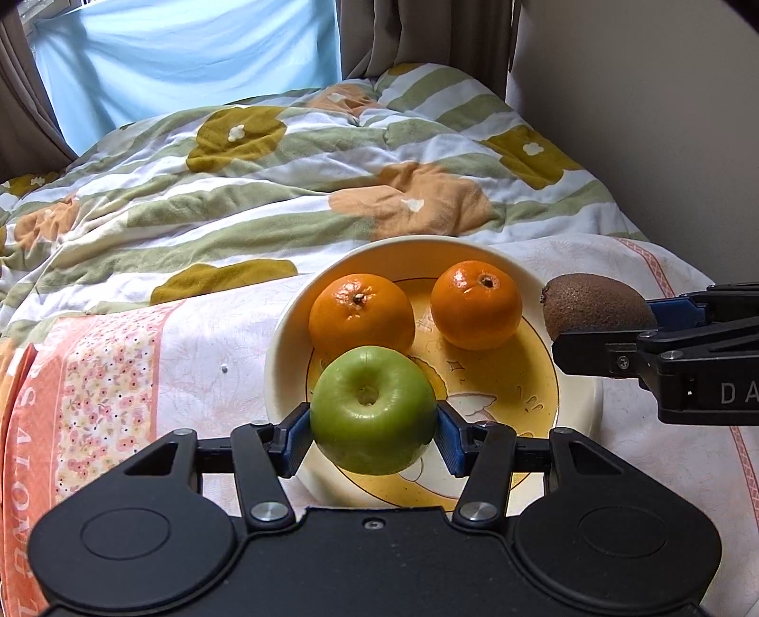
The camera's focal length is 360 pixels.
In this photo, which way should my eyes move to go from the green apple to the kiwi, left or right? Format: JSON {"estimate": "right"}
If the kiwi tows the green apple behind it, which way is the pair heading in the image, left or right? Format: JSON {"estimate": "right"}
